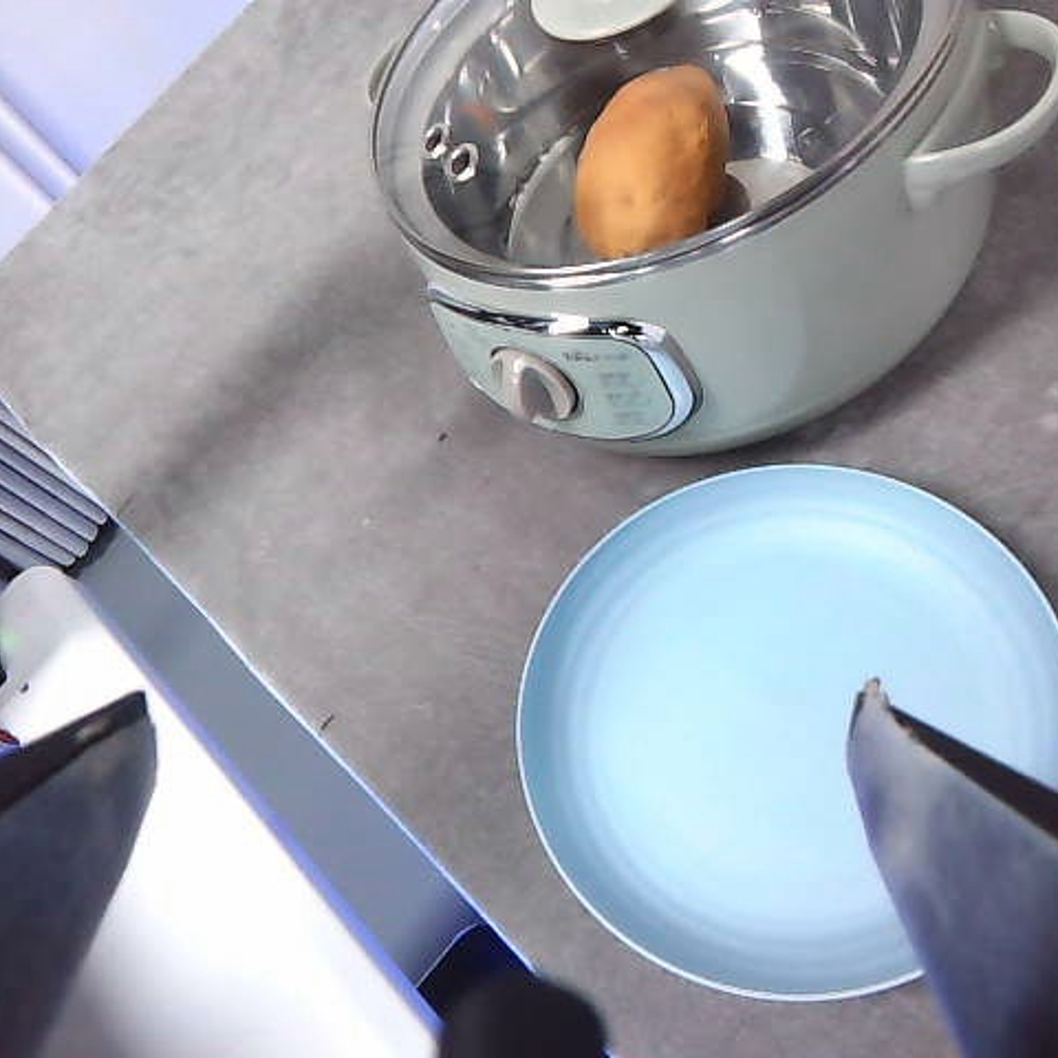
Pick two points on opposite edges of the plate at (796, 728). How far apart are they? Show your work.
Actual size ≈ 20.0 cm
Opposite edges: (610, 931), (966, 516)
Size in the image = √((966 − 610)² + (931 − 516)²) = 547 px
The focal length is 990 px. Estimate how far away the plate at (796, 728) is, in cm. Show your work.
Depth = focal length × actual size / size in the image = 990 × 20.0 / 547 = 36.2 cm
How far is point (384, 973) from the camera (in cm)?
41.4
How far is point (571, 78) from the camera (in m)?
0.48
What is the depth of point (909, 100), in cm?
32.7
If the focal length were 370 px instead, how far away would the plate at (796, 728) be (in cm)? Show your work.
Depth = focal length × actual size / size in the image = 370 × 20.0 / 547 = 13.5 cm
